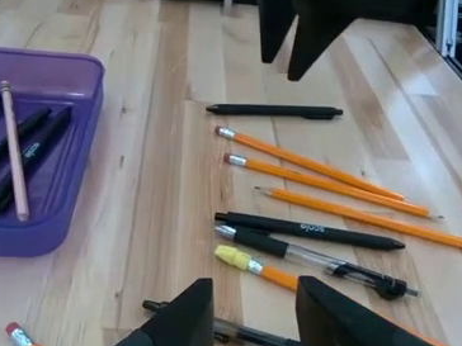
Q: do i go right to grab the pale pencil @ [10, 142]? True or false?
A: False
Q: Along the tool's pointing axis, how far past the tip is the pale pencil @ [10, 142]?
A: 22.5cm
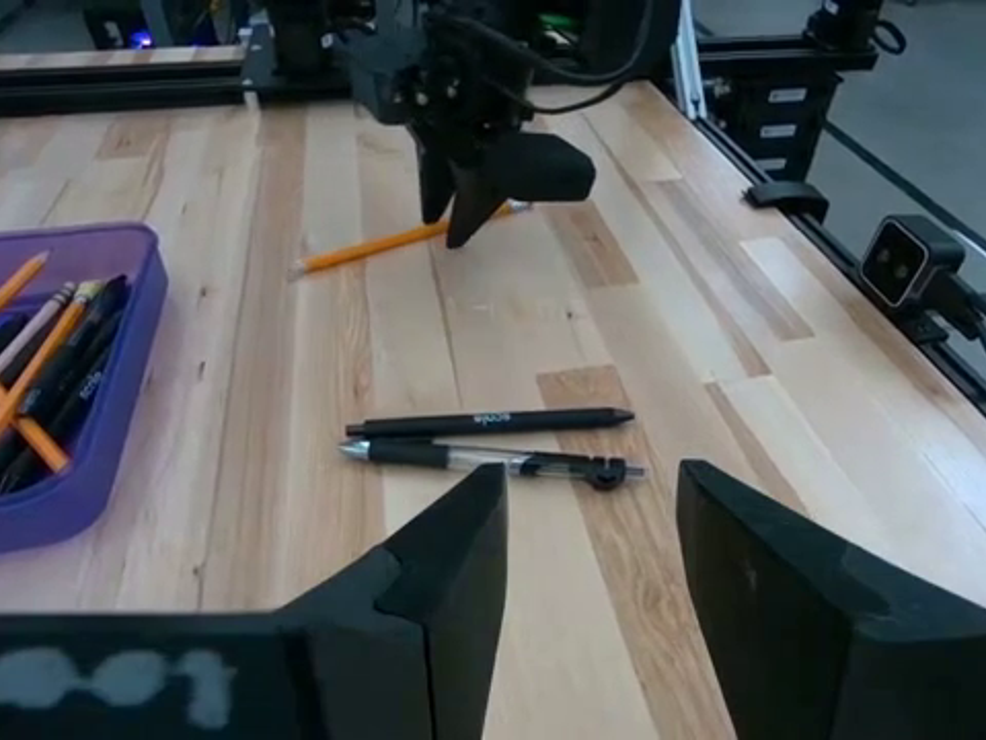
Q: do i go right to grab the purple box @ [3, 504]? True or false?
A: False
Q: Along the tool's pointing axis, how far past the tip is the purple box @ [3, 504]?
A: 12.9cm
